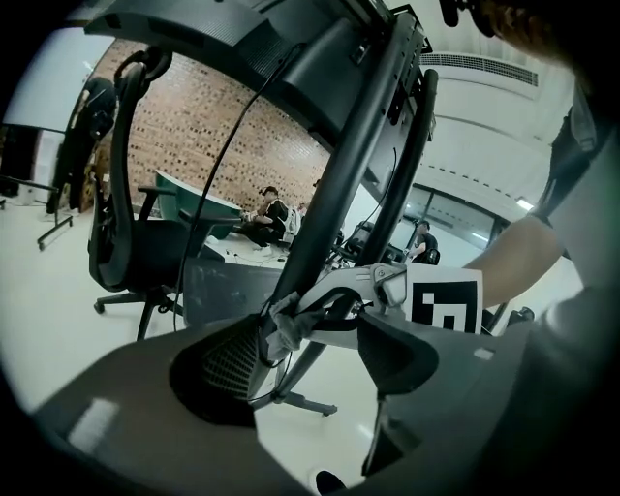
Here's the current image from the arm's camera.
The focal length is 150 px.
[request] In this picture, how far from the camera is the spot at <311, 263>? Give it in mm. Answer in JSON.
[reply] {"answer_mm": 191}
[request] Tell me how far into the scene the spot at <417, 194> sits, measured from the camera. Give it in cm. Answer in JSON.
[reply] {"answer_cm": 303.0}
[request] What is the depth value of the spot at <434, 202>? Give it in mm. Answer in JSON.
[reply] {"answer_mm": 2796}
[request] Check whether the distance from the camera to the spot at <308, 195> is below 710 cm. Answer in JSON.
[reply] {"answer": true}
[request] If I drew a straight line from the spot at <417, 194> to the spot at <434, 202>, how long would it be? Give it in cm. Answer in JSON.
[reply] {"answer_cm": 47.4}
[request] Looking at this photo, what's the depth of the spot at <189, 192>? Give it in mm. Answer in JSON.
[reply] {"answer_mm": 1350}
